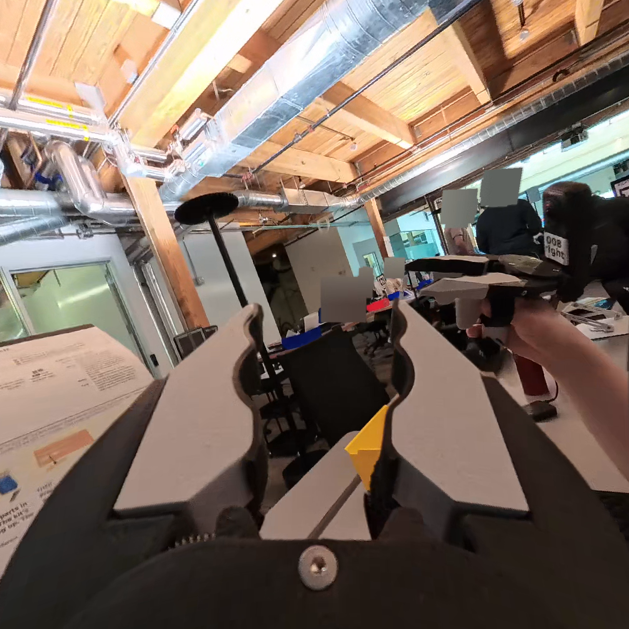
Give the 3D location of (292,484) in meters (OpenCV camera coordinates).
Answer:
(-0.137, 1.128, 2.145)

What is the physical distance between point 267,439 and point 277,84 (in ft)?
9.840

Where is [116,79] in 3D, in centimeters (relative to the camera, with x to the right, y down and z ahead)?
(-157.8, -186.4, 289.6)

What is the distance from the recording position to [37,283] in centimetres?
406.6

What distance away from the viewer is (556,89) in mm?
4647

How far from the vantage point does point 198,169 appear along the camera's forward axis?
3.222 m

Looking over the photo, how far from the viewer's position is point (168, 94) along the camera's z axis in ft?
8.514

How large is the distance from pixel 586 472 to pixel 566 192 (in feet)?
1.541

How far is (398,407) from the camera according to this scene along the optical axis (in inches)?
3.20

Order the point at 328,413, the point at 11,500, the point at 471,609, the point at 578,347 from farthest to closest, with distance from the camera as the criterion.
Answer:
1. the point at 328,413
2. the point at 11,500
3. the point at 578,347
4. the point at 471,609

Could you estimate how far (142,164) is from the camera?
9.419 ft

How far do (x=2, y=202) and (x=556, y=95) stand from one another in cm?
647.2

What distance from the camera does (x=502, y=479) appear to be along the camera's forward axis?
6.3 cm

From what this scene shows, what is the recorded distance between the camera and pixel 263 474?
7.7cm

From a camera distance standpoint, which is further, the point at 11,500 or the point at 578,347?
the point at 11,500

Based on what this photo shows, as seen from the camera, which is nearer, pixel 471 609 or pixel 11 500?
pixel 471 609

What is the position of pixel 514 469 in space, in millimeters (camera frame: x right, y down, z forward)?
(41, 32, 64)

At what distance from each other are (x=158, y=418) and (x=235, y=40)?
2896mm

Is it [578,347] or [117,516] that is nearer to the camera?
[117,516]

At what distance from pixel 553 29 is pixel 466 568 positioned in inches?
263.83

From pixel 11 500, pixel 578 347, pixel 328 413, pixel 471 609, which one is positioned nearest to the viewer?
pixel 471 609

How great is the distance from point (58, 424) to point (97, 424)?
4.3 cm

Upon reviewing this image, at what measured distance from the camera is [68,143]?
3.188m
